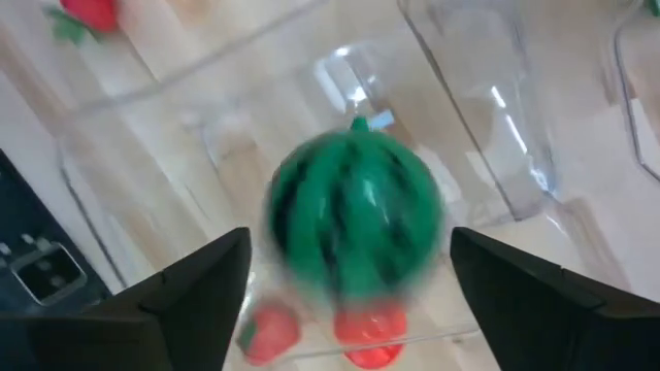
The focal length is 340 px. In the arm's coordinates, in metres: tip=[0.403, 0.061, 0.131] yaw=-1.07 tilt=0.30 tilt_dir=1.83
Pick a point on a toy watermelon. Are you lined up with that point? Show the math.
Toy watermelon: at (354, 201)
Where the gripper would land: (370, 218)
Gap right in the picture ≈ -0.007 m
Gap up in the picture ≈ 0.006 m
Picture right, in the arm's axes = (cos(yaw), sin(yaw)) = (cos(-1.07), sin(-1.07)) = (0.480, -0.877)
Picture up, in the arm's axes = (-sin(yaw), cos(yaw)) = (0.877, 0.480)
Move = gap right · picture right + gap up · picture up = -0.007 · (0.480, -0.877) + 0.006 · (0.877, 0.480) = (0.002, 0.009) m
Goal = tip + move = (0.403, 0.061) + (0.002, 0.009) = (0.405, 0.070) m
Distance to move = √(0.002² + 0.009²) = 0.009 m
Lined up (within 0.02 m)? 0.009 < 0.02, so yes
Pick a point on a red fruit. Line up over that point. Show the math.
Red fruit: at (271, 330)
Where the gripper would land: (370, 218)
Gap right in the picture ≈ -0.088 m
Gap up in the picture ≈ -0.141 m
Picture right, in the arm's axes = (cos(yaw), sin(yaw)) = (cos(-1.07), sin(-1.07)) = (0.480, -0.877)
Picture up, in the arm's axes = (-sin(yaw), cos(yaw)) = (0.877, 0.480)
Move = gap right · picture right + gap up · picture up = -0.088 · (0.480, -0.877) + (-0.141) · (0.877, 0.480) = (-0.166, 0.009) m
Goal = tip + move = (0.403, 0.061) + (-0.166, 0.009) = (0.237, 0.070) m
Distance to move = √((-0.166)² + 0.009²) = 0.166 m
Lined up already (within 0.02 m)? 0.166 ≥ 0.02, so no
